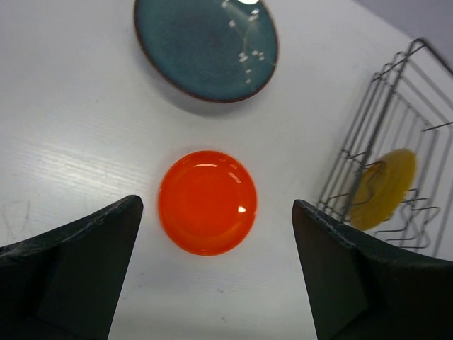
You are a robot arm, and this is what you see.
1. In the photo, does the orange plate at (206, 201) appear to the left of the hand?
Yes
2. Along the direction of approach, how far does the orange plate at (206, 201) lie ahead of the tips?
~14.4 centimetres
